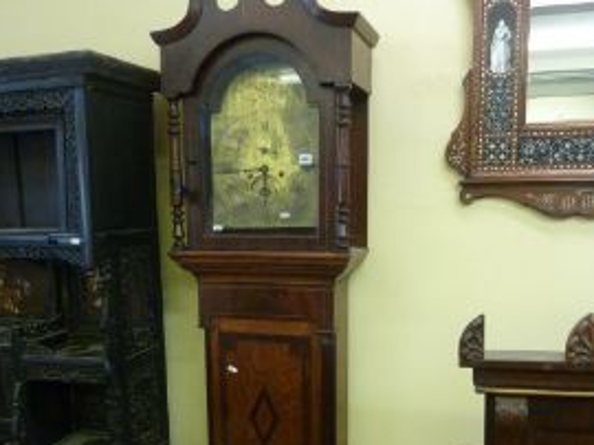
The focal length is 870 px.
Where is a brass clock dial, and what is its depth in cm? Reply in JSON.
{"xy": [265, 150], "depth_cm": 230.4}
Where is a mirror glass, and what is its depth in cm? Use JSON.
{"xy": [568, 34], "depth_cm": 227.4}
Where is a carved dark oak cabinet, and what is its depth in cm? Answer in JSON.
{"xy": [73, 366], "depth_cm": 245.0}
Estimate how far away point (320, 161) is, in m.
2.224
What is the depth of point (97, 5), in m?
2.685
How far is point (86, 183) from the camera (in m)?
2.295
